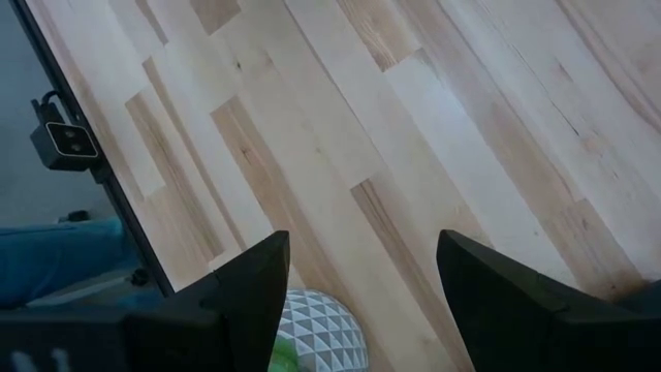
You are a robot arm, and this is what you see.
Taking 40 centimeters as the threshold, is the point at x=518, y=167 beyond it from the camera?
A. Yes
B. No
B. No
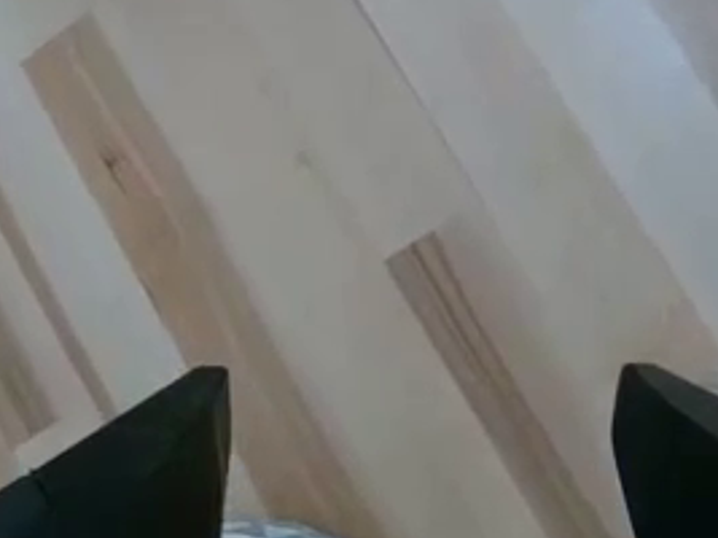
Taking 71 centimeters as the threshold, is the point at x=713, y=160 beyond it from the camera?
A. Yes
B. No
B. No
